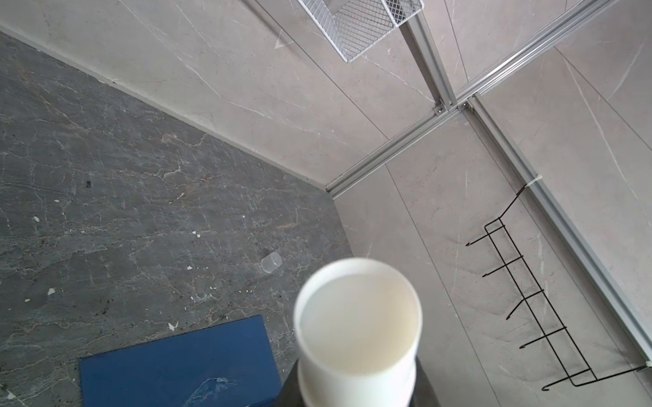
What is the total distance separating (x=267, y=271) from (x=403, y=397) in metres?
0.489

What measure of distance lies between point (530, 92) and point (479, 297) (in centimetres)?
49.7

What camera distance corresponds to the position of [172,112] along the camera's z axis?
549mm

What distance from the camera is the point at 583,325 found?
55.9 centimetres

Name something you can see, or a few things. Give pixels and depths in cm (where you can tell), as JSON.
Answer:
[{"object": "navy envelope", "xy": [168, 393], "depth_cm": 32.6}, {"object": "small clear cap", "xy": [270, 262]}, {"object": "white glue stick", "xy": [358, 336]}]

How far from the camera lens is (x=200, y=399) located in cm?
34.5

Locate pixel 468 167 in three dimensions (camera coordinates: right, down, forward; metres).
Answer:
(0.376, -0.090, 0.763)

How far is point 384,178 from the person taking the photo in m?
0.899

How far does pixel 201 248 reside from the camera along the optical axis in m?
0.452

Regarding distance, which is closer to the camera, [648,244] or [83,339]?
[83,339]

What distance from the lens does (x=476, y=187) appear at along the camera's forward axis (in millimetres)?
740

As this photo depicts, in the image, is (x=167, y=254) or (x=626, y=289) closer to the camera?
(x=167, y=254)

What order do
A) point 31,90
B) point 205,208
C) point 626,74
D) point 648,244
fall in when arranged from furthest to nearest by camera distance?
point 626,74 > point 648,244 > point 205,208 > point 31,90

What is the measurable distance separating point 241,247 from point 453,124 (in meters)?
0.635

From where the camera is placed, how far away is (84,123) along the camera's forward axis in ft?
1.344

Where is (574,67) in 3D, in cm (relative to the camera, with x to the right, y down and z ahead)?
(60.0, -30.7, 67.0)

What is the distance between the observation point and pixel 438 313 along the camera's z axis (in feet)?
2.392

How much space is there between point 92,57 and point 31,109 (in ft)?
0.444
